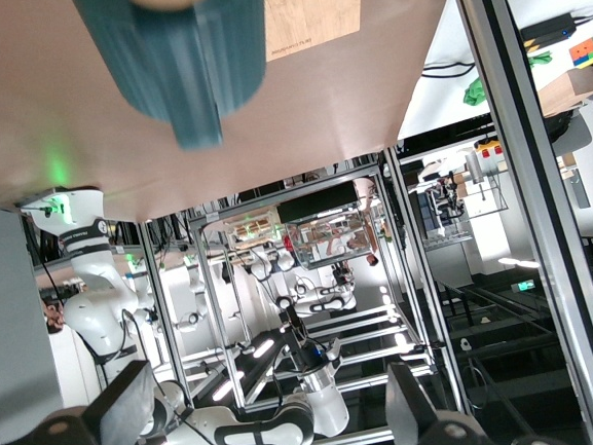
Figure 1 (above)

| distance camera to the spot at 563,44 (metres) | 1.080 |
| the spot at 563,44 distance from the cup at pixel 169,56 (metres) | 1.287 |
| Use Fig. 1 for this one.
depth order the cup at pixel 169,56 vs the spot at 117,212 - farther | spot at 117,212 |
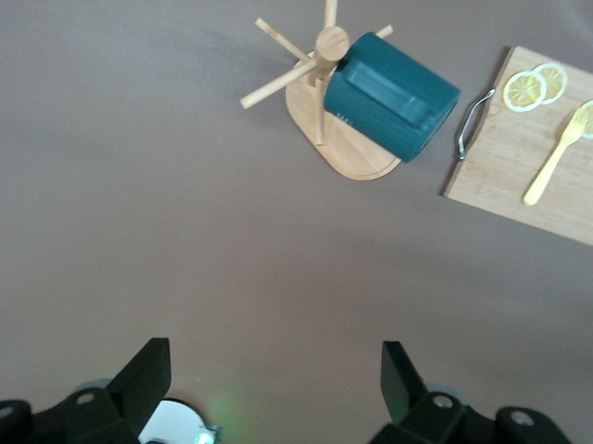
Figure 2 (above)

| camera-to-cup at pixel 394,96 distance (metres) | 0.274 |
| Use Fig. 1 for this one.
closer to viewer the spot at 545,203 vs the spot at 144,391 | spot at 144,391 |
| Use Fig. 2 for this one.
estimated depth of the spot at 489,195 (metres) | 0.587 |
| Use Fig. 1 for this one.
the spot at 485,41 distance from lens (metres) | 0.489 |
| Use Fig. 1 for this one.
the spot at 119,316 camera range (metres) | 1.081 |
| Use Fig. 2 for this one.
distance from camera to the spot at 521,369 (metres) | 0.708 |
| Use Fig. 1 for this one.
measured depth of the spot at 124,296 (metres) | 1.134 |
